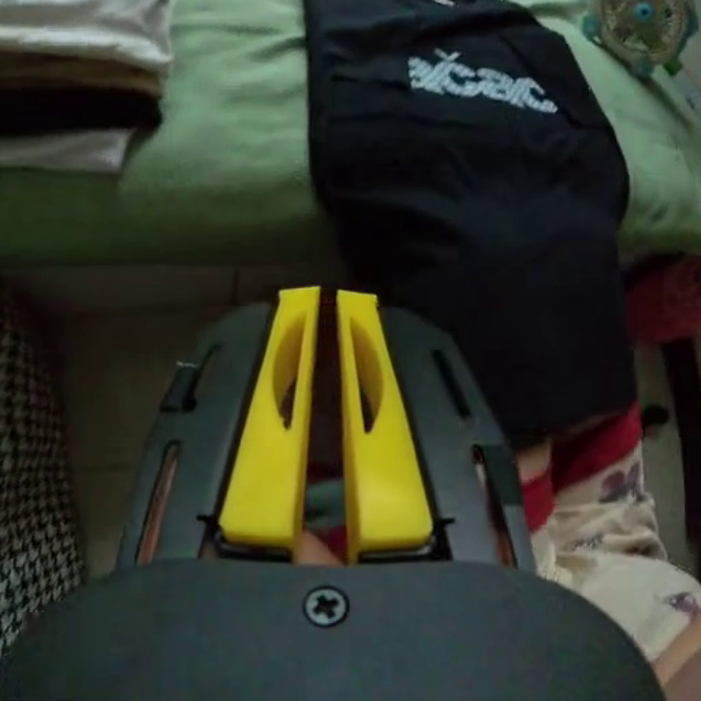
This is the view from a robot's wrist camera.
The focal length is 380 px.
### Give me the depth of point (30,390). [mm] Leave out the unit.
419

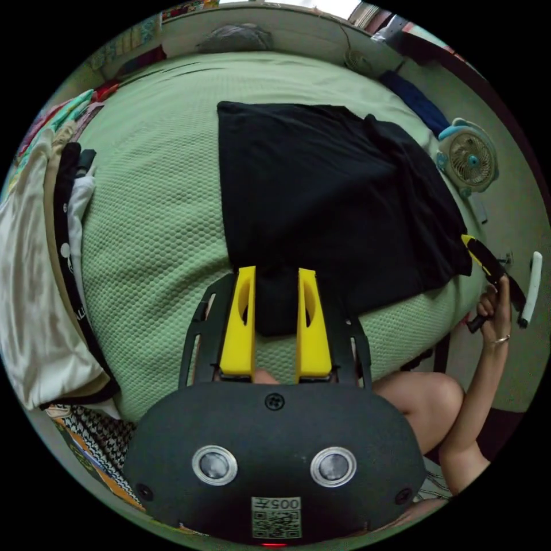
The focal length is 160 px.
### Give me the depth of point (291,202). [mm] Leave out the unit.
154

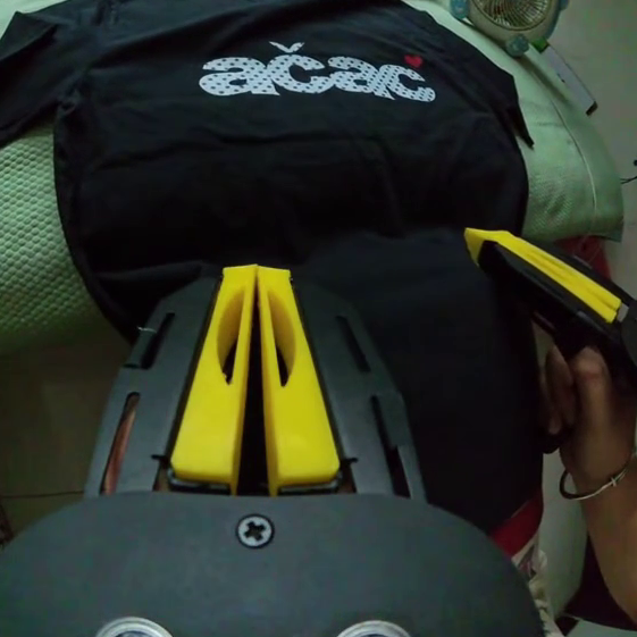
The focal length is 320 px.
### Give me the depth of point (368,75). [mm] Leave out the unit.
282

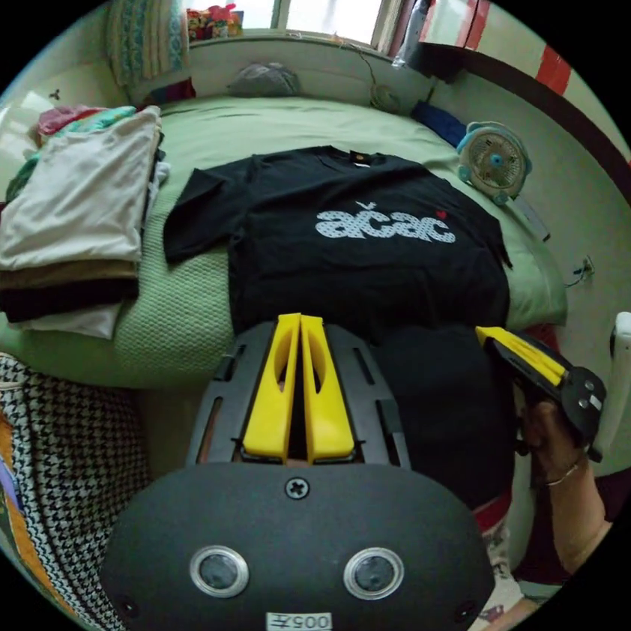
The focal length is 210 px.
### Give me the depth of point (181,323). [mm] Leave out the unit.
214

